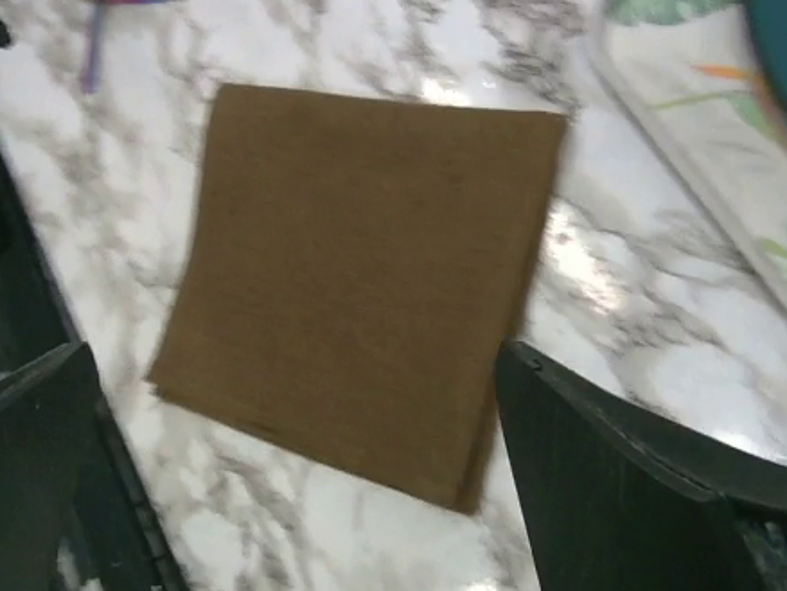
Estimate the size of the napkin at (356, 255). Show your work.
Real size ≈ 23.4 cm
Opposite edges: (309, 456), (393, 103)
Size in the image = √((393 − 309)² + (456 − 103)²) = 363 px
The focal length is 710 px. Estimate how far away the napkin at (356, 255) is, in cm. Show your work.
Distance = focal length × real size ÷ size in the image = 710 × 23.4 ÷ 363 = 45.8 cm
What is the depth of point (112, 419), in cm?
52.5
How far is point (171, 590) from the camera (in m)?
0.47
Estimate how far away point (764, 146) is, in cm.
37.3
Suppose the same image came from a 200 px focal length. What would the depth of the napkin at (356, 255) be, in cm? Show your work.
Distance = focal length × real size ÷ size in the image = 200 × 23.4 ÷ 363 = 12.9 cm
